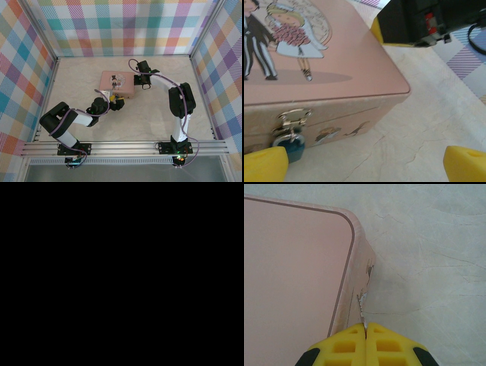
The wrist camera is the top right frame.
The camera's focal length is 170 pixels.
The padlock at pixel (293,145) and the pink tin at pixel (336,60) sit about 7cm from each other.
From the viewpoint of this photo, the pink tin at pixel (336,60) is 14cm away.
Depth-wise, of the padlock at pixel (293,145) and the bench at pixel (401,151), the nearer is the padlock.
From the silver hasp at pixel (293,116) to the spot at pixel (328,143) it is 9cm.
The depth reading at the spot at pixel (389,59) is 19cm.
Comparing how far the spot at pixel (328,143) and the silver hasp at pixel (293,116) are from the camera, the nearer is the silver hasp at pixel (293,116).
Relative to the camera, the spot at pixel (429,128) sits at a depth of 30cm.
